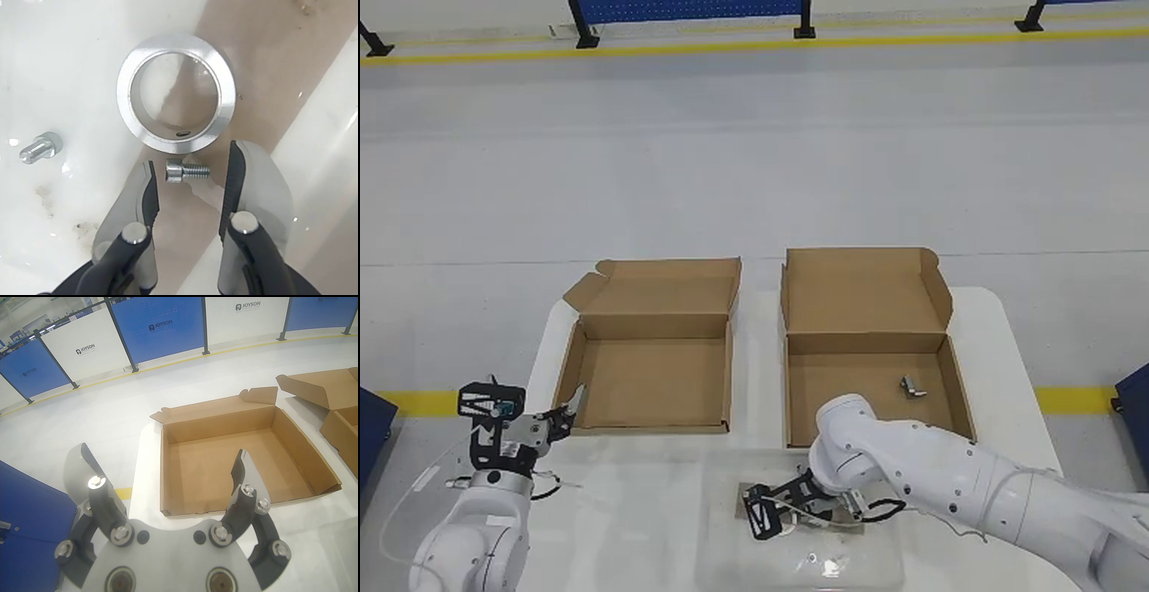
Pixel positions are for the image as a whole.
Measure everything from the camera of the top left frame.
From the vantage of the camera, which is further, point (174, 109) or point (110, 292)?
point (174, 109)

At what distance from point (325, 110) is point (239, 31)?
0.053 metres

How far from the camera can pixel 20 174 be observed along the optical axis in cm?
15.3

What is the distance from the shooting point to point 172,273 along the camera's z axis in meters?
0.176

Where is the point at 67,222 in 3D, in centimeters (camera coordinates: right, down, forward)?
(-6.8, 4.6, 16.5)

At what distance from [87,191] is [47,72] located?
0.219 feet

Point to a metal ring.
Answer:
(175, 95)

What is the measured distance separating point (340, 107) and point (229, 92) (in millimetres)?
53

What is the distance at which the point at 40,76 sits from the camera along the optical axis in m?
0.129

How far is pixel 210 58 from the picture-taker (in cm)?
11.3

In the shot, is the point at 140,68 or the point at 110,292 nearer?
the point at 110,292

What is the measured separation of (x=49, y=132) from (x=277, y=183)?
0.373 feet

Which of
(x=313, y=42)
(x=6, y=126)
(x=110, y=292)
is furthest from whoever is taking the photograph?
(x=6, y=126)

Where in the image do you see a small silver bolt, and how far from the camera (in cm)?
(186, 172), 13.4 cm

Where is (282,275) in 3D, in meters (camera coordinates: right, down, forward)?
(0.029, 0.035, 0.071)

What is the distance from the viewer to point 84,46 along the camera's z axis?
12.2cm

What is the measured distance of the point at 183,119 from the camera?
0.431ft

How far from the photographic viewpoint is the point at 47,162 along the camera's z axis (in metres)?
0.149

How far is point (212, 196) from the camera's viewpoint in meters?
0.148
